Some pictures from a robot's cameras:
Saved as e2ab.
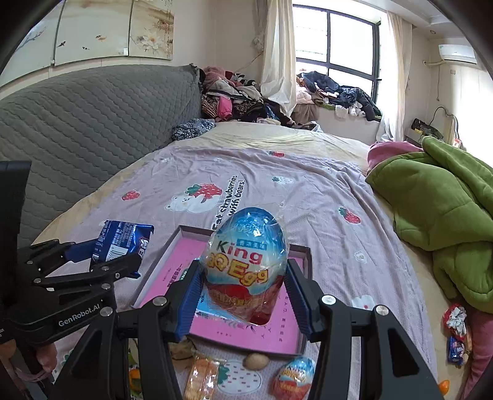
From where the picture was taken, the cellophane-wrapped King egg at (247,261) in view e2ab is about 94 millimeters away.
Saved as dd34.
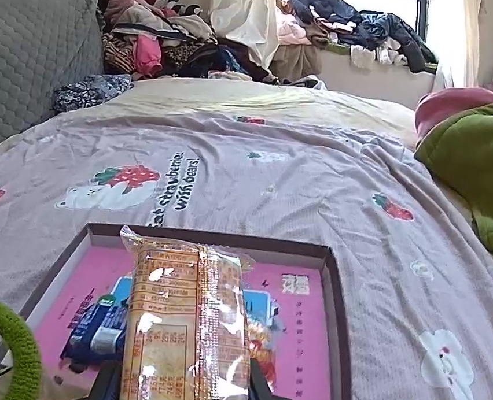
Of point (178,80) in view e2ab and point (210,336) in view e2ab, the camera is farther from point (178,80) in view e2ab.
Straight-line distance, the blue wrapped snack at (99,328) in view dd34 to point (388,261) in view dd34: 352 millimeters.
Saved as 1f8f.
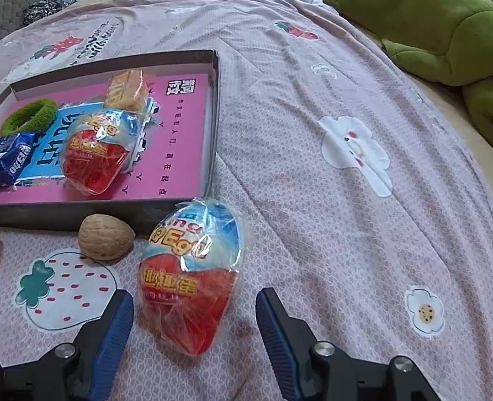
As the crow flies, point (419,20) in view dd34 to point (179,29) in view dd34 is 2414 millimeters.
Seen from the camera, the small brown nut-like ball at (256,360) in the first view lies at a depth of 209 millimeters.
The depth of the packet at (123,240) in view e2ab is 161 millimeters.
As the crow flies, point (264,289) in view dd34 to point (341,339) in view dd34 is 105 millimeters.
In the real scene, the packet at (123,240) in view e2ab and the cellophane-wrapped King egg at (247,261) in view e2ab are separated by 139 millimeters, point to point.
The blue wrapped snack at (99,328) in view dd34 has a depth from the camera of 272 millimeters.
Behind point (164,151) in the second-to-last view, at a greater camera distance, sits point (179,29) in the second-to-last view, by 1148 millimeters.
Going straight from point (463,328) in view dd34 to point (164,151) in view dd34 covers 592 millimeters.
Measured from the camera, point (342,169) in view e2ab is 720 millimeters away.
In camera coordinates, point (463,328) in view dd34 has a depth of 335 millimeters.
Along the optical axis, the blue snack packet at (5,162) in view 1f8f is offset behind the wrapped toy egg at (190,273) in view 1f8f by 68 millimeters.
